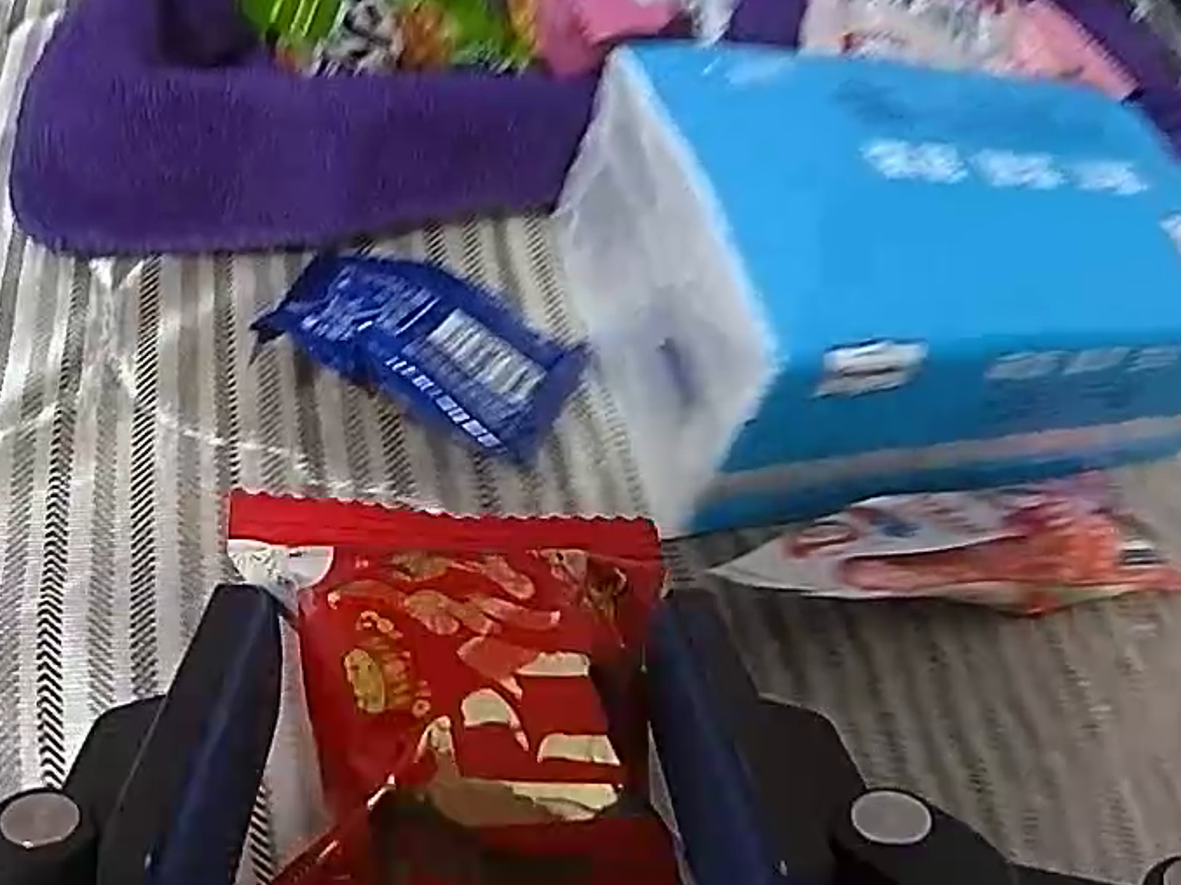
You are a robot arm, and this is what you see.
- With one ping from a sonar on the camera, would it pick up the echo off the blue snack packet at (407,330) after the one off the red snack packet at (494,873)?
= yes
- Is `depth(the red snack packet at (494,873)) - depth(the blue snack packet at (407,330))` negative or positive?
= negative
- If you pull the blue snack packet at (407,330) toward the centre of the photo, on which side of it are you, right or left?
= right
